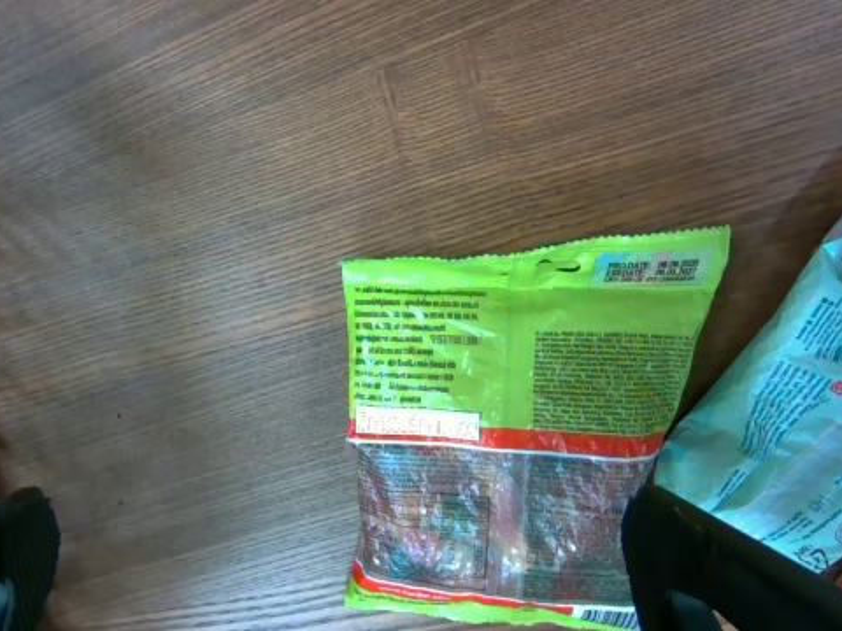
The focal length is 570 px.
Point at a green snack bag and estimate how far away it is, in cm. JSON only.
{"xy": [523, 349], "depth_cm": 21.8}
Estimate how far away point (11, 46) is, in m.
0.259
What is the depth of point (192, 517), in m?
0.277
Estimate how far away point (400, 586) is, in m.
0.243
